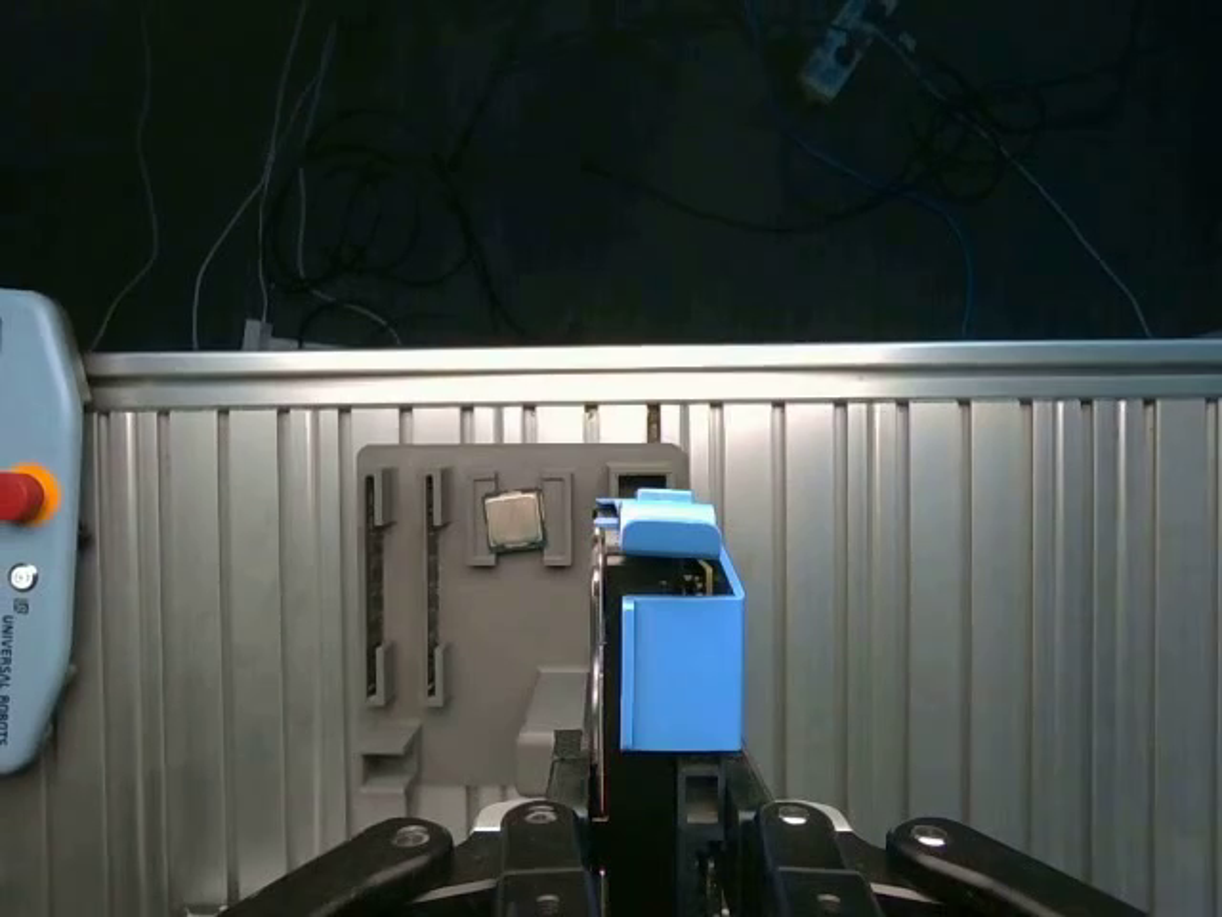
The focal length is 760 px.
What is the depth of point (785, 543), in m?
0.48
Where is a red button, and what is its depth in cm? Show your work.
Pixel: (23, 495)
Edge pixels: (21, 474), (21, 522)
Size in pixels = 522 - 474 = 48 px
True size ≈ 2.8 cm
Distance = focal length · true size / size in pixels = 760 · 2.8 / 48 = 44.3 cm
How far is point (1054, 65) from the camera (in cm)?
131.5
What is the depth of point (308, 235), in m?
1.29
